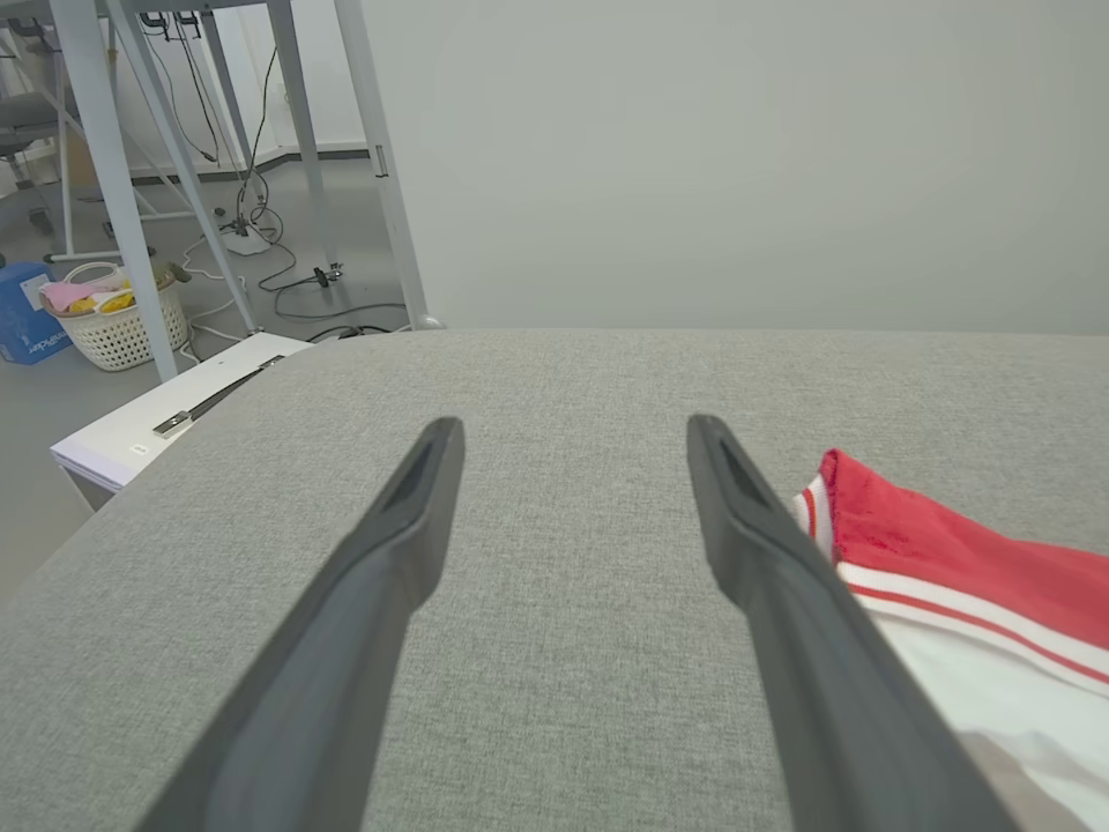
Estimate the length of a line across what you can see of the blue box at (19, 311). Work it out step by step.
True size ~ 22.2 cm
Endpoints: (1, 270), (41, 358)
Apparent size = sqrt((41 - 1)**2 + (358 - 270)**2) = 97 px
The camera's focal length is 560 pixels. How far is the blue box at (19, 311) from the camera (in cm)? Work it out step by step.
Depth = focal length * true size / apparent size = 560 * 22.2 / 97 = 128.2 cm
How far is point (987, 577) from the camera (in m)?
0.214
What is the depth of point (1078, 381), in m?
0.326
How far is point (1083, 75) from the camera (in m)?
0.451
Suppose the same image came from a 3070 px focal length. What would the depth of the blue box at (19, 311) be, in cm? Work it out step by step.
Depth = focal length * true size / apparent size = 3070 * 22.2 / 97 = 702.6 cm
